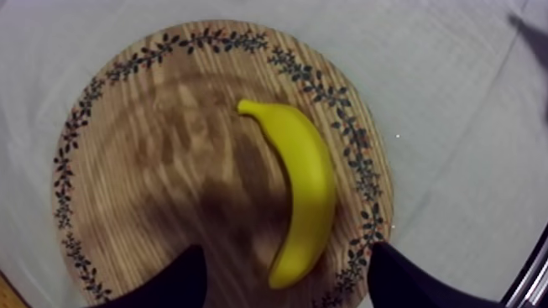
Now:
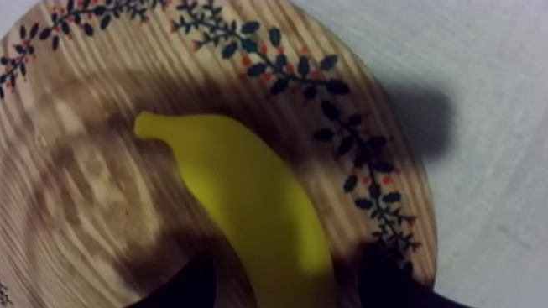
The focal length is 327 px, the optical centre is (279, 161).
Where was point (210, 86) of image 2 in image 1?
[282, 94]
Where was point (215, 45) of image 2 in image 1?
[288, 74]
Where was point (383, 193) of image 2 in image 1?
[363, 159]
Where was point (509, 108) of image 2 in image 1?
[438, 127]
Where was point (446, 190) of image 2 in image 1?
[399, 167]
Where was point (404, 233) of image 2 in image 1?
[374, 184]
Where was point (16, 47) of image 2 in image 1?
[157, 44]
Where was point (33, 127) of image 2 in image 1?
[154, 96]
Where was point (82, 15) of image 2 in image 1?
[213, 40]
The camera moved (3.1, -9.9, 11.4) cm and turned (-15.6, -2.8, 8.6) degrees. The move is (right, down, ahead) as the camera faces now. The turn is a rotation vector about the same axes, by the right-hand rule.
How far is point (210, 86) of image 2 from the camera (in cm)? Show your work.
Same point in image 1: (282, 94)
Lens distortion: small
With the camera's turn undone = (282, 94) rotated by (15.6, 2.8, -8.6) degrees = (281, -8)
Shift in y = -8 - 86 = -94 px
Pixels from centre = -8 - 161 = -169 px
Depth = (focal length × move down - pixels from centre × move ahead) / shift = (327 × (-9.9) - (-169) × 11.4) / (-94) = (-3237.3 - (-1926.6)) / (-94) = -1310.7 / (-94) = 13.9 cm
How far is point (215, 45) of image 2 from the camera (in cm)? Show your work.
Same point in image 1: (288, 74)
Lens distortion: too large to triangulate
Estimated depth ≈ 13.3 cm
